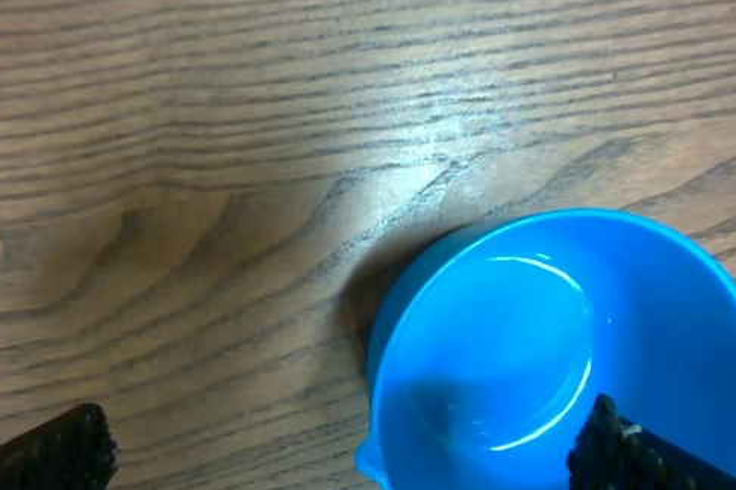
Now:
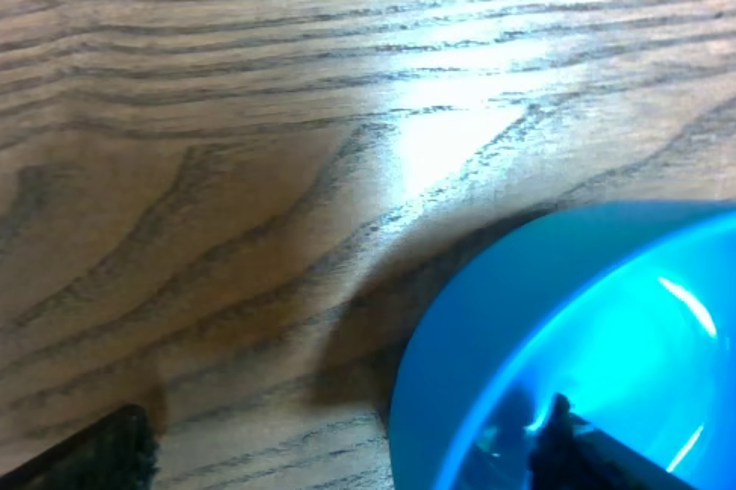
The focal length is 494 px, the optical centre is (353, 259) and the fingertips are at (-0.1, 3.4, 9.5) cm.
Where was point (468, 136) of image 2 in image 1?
[411, 183]
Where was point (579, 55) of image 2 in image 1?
[481, 129]
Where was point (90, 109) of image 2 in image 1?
[168, 173]
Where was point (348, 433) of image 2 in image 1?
[339, 388]
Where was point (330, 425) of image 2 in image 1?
[326, 382]
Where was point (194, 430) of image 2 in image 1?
[233, 386]
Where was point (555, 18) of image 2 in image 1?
[463, 107]
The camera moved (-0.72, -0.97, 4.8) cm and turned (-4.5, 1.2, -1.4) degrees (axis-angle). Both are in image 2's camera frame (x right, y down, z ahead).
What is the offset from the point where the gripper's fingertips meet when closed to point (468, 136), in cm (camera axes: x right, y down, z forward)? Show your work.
Same point in image 1: (411, 183)
Lens distortion: small
With the camera's turn undone = (411, 183) rotated by (4.5, -1.2, 1.4) degrees = (404, 144)
Parallax in x = 404 − 468 = -64 px
Pixels from centre = 404 − 353 = 51 px
Depth = (focal length × move right − pixels from centre × move ahead) ÷ parallax = (494 × (-0.72) − 51 × 4.8) ÷ (-64) = (-355.68 − 244.8) ÷ (-64) = -600.48 ÷ (-64) = 9.4 cm
Right of the camera = (x − centre x) × depth ÷ focal length = (468 − 353) × 9.4 ÷ 494 = 2.2 cm
Down from the camera = (y − centre y) × depth ÷ focal length = (136 − 259) × 9.4 ÷ 494 = -2.3 cm
Offset = (right, down, depth) − fingertips = (2.2, -2.3, 9.4) − (-0.1, 3.4, 9.5) = (2.3, -5.7, -0.1) cm
If I closed now, would that point be between the fingertips? no
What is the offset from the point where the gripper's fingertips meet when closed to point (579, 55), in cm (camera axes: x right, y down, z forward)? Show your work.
Same point in image 1: (481, 129)
Lens distortion: small
With the camera's turn undone = (481, 129) rotated by (4.5, -1.2, 1.4) degrees = (477, 91)
Parallax in x = 477 − 579 = -102 px
Pixels from centre = 477 − 353 = 124 px
Depth = (focal length × move right − pixels from centre × move ahead) ÷ parallax = (494 × (-0.72) − 124 × 4.8) ÷ (-102) = (-355.68 − 595.2) ÷ (-102) = -950.88 ÷ (-102) = 9.3 cm
Right of the camera = (x − centre x) × depth ÷ focal length = (579 − 353) × 9.3 ÷ 494 = 4.3 cm
Down from the camera = (y − centre y) × depth ÷ focal length = (55 − 259) × 9.3 ÷ 494 = -3.8 cm
Offset = (right, down, depth) − fingertips = (4.3, -3.8, 9.3) − (-0.1, 3.4, 9.5) = (4.4, -7.2, -0.2) cm
If I closed now, would that point be between the fingertips? no
